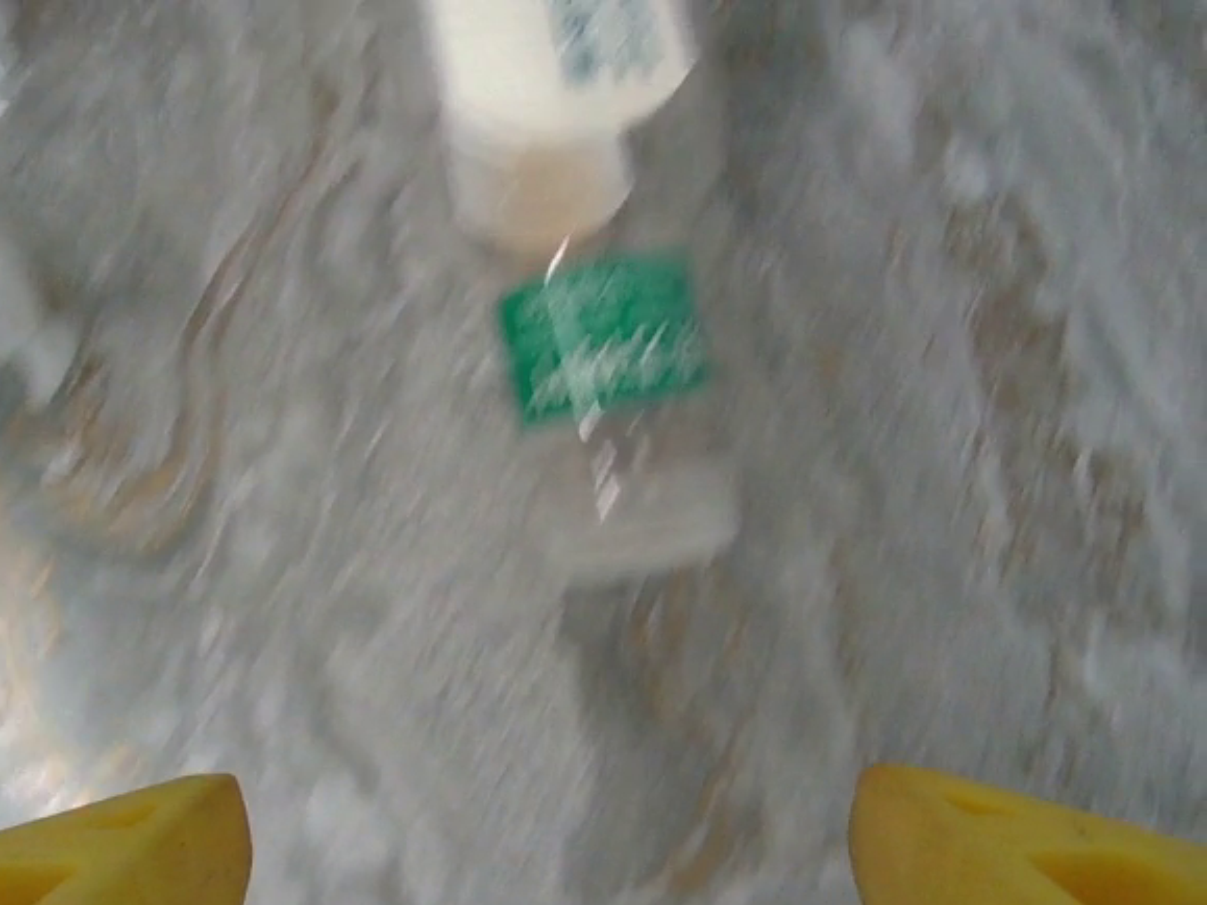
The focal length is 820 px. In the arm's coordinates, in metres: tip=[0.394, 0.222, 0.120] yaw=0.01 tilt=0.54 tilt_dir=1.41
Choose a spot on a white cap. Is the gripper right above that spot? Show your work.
White cap: at (528, 197)
Where the gripper would land: (505, 691)
Gap right in the picture ≈ 0.007 m
Gap up in the picture ≈ 0.119 m
Picture right, in the arm's axes = (cos(yaw), sin(yaw)) = (cos(0.01), sin(0.01)) = (1.000, 0.010)
Picture up, in the arm's axes = (-sin(yaw), cos(yaw)) = (-0.010, 1.000)
Move = gap right × picture right + gap up × picture up = 0.007 × (1.000, 0.010) + 0.119 × (-0.010, 1.000) = (0.006, 0.119) m
Goal = tip + move = (0.394, 0.222) + (0.006, 0.119) = (0.400, 0.341) m
Distance to move = √(0.006² + 0.119²) = 0.119 m
Lined up (within 0.02 m)? 0.119 ≥ 0.02, so no
